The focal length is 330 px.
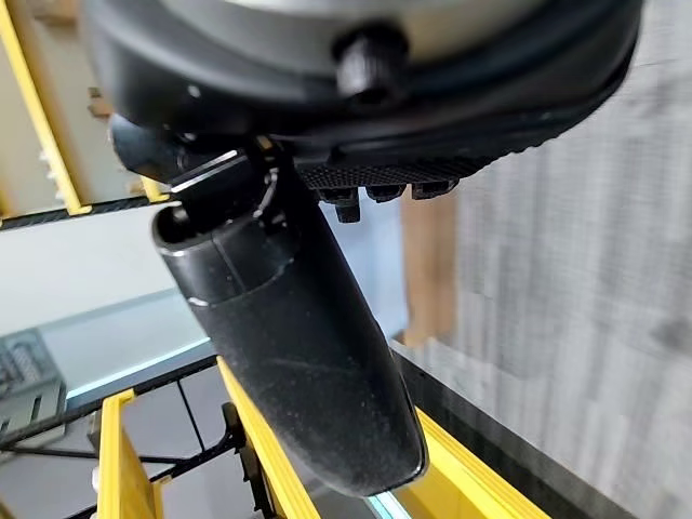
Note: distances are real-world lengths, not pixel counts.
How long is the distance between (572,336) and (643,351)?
0.349 feet

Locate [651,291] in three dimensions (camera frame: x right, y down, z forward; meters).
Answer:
(0.451, 0.033, 0.480)

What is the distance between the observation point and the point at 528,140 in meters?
0.066

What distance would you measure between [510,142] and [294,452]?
0.094m

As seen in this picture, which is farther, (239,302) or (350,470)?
(350,470)

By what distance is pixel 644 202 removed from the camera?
0.458m

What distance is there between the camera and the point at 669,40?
0.384 meters

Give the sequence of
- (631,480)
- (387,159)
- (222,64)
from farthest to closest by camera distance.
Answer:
(631,480), (387,159), (222,64)

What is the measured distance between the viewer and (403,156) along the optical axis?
72 millimetres

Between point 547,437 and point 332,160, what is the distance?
88.2cm

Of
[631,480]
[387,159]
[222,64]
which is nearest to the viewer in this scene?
[222,64]

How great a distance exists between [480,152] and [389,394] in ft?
0.211

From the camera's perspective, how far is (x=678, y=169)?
1.363 feet

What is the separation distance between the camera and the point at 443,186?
0.335 feet

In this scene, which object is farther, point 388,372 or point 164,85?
point 388,372

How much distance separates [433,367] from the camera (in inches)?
40.79

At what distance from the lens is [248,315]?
0.219ft

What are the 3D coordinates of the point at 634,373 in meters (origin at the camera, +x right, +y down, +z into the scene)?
(0.472, 0.170, 0.532)

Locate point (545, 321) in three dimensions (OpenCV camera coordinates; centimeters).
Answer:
(39.6, 10.3, 64.6)

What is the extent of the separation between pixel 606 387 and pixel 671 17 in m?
0.552

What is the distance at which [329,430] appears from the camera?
0.273 feet

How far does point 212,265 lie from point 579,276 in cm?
66.1

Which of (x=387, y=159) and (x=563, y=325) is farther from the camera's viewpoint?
(x=563, y=325)
